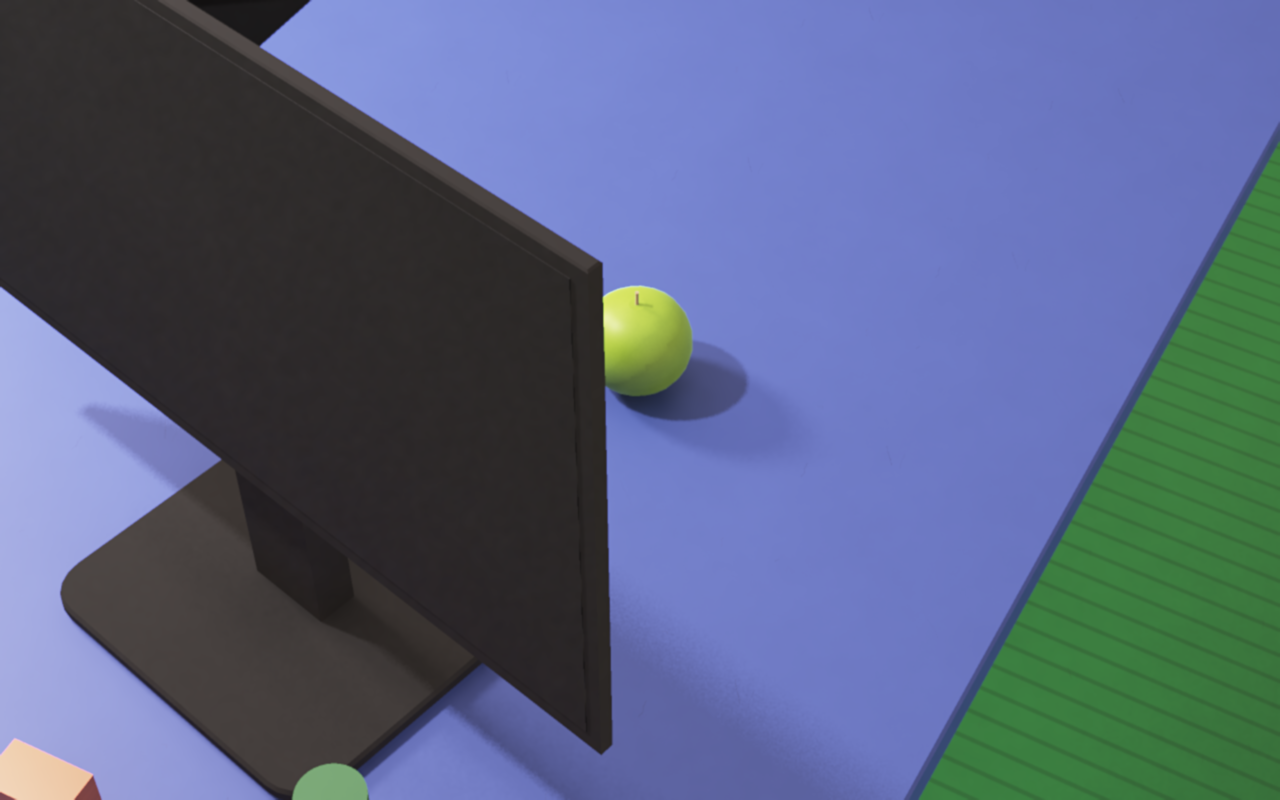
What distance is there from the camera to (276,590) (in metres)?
1.18

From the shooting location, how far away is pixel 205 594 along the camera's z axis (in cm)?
117.5

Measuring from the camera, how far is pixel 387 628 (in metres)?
1.16

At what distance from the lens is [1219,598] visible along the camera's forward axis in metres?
2.28

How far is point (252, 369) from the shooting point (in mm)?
1002

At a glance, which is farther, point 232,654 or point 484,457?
point 232,654

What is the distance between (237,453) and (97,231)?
0.441 ft

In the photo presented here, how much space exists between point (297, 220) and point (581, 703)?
0.26m

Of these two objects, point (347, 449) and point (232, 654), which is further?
point (232, 654)

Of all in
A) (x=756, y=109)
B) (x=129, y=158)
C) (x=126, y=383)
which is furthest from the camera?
(x=756, y=109)

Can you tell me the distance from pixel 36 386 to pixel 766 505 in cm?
46.5

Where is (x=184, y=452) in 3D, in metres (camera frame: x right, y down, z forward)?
(-0.278, 0.032, 1.261)

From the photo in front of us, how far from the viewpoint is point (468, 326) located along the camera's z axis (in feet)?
2.71

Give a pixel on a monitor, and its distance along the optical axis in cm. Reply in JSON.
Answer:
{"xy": [321, 386], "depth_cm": 95.8}

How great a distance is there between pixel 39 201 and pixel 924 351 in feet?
1.82

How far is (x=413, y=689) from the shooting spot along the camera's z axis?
44.48 inches

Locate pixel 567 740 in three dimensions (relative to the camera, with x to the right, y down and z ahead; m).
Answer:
(-0.039, 0.184, 1.119)

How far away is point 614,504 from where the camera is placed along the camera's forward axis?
1232 mm
